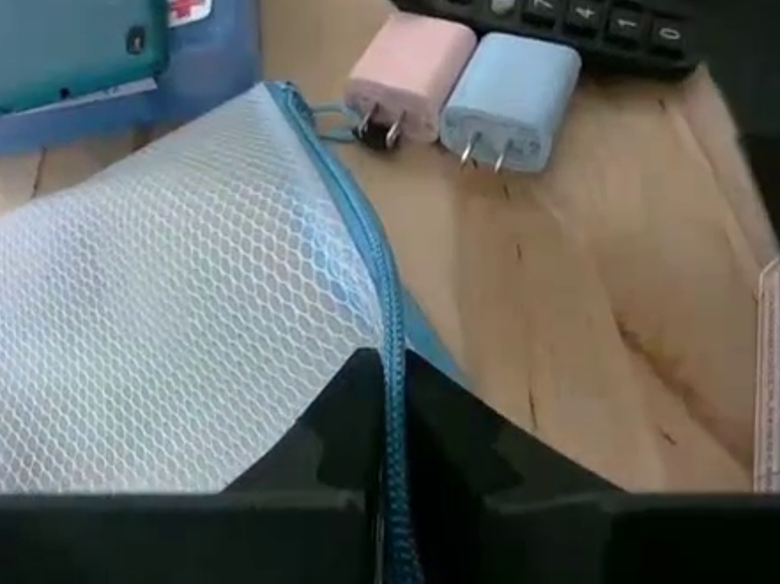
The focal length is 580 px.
Quick check: the light blue plug at (506, 107) wider than 2.5 inches? Yes or no?
no
For the log: distance between the black calculator at (596, 11) and the light blue plug at (506, 107), in inches? Leave out the unit.
2.7
At what distance from the camera does the black calculator at (596, 11) appear, in inches? Leave out the unit.
9.3
What's the overall length of the pink charger at (407, 69), in inches? Leave out the unit.
2.4
